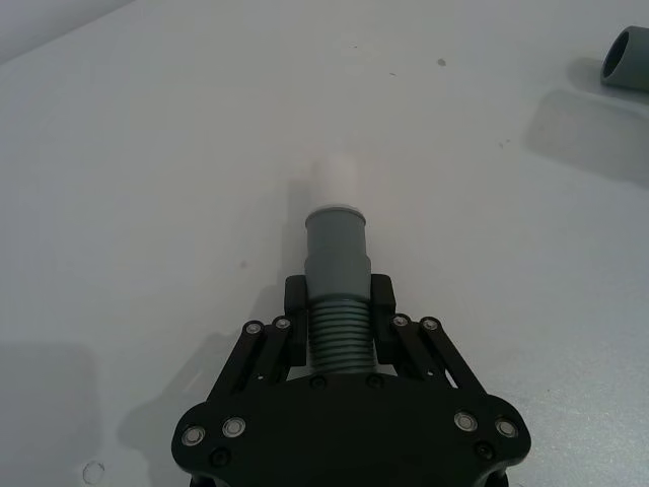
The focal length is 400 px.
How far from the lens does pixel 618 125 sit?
0.235 meters

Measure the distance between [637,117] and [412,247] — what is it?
6.99 inches

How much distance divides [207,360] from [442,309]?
10.5cm

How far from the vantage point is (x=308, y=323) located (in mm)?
153

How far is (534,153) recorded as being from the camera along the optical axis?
0.220 metres

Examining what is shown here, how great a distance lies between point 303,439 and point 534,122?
8.70 inches

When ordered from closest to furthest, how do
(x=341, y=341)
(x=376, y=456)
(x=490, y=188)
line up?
1. (x=376, y=456)
2. (x=341, y=341)
3. (x=490, y=188)

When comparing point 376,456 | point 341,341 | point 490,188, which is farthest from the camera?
point 490,188

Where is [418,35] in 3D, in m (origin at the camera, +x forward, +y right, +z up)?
(0.266, 0.064, 0.141)

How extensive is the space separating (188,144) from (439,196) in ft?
0.460

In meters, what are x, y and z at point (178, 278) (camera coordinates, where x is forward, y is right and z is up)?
(0.188, -0.068, -0.016)

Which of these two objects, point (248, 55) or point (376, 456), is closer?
point (376, 456)

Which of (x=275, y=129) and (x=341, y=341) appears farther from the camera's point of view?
(x=275, y=129)

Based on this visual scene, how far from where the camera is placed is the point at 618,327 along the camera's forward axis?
0.177m

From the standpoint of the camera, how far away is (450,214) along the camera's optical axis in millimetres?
193

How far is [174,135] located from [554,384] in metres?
0.226

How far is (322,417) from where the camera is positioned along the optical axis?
0.100 metres

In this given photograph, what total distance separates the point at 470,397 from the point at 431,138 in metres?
0.151

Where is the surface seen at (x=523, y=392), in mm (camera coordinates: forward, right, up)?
(160, 81, -60)

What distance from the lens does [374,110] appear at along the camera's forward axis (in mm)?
227

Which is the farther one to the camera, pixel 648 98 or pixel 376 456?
pixel 648 98

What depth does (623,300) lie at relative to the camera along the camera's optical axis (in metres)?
0.183

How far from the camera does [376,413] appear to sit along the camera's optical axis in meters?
0.101
